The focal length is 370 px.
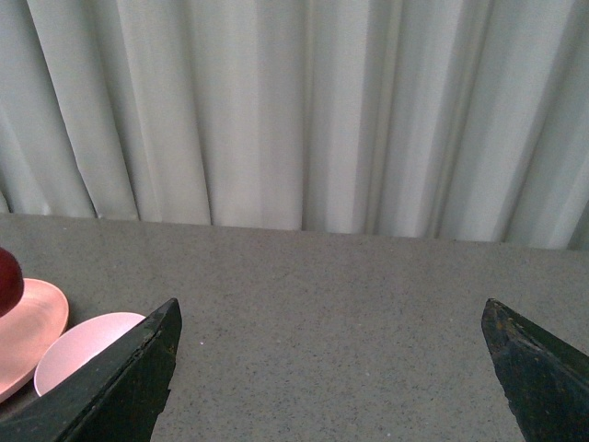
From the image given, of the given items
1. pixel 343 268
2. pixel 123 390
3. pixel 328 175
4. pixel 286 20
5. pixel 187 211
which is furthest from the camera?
pixel 187 211

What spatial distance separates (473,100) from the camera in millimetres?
602

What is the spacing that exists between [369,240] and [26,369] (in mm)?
535

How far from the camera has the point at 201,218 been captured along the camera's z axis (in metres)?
0.71

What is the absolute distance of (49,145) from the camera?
2.083 feet

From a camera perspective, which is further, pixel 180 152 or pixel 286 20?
pixel 180 152

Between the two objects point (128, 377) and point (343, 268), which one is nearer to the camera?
point (128, 377)

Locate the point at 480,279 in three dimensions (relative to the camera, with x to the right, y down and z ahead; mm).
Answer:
(293, 85, 575)

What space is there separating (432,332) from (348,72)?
1.283 ft

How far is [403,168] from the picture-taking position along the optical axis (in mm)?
647

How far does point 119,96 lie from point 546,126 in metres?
0.71

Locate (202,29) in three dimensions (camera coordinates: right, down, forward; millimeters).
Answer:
(-136, -290, 539)

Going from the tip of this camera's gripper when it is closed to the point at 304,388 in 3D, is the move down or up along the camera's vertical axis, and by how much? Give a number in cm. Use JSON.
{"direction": "down", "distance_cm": 16.0}

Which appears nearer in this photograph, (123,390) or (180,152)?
(123,390)

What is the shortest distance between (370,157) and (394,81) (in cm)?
12.6

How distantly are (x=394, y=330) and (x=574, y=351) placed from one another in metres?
0.43

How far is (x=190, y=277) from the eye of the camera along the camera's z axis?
1.893 ft

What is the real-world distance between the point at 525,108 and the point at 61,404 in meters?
0.67

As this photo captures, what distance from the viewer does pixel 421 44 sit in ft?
1.77

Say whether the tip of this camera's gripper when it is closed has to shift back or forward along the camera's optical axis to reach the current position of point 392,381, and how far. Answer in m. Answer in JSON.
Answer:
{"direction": "forward", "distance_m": 0.317}

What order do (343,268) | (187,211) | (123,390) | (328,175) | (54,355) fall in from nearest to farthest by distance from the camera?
(123,390)
(54,355)
(343,268)
(328,175)
(187,211)

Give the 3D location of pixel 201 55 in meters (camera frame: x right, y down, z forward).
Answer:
(-0.144, -0.261, 0.561)

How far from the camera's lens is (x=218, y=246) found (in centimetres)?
65.5

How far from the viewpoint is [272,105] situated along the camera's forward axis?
57.7cm

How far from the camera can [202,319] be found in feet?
1.64

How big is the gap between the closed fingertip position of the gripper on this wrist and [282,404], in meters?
0.34

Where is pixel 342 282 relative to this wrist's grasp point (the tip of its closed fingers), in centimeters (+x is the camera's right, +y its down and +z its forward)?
(6.6, 6.5, 46.8)
